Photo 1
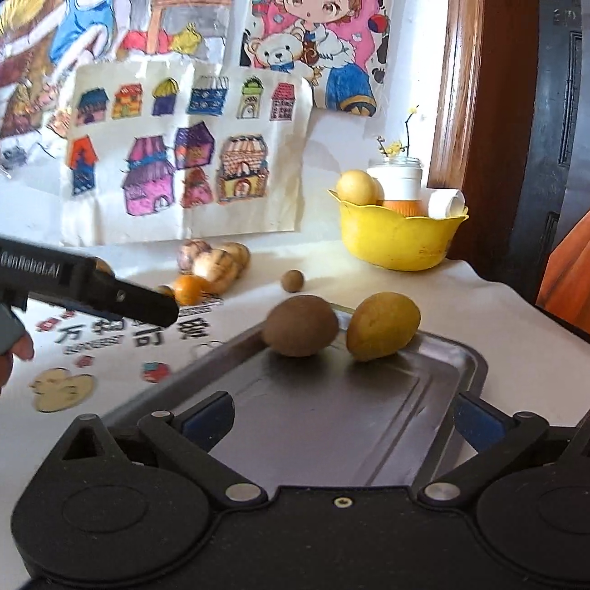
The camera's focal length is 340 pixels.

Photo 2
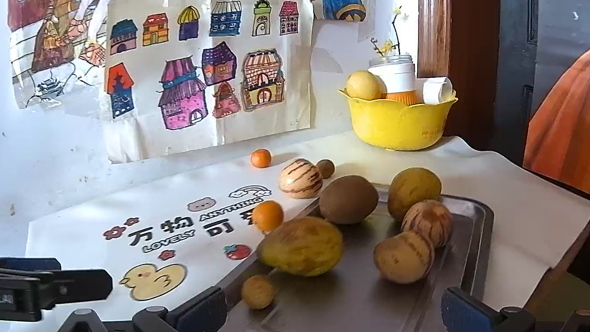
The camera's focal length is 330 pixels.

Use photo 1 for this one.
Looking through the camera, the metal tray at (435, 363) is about 29.6 centimetres away.
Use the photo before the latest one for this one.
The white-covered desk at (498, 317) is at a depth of 40.2 centimetres.
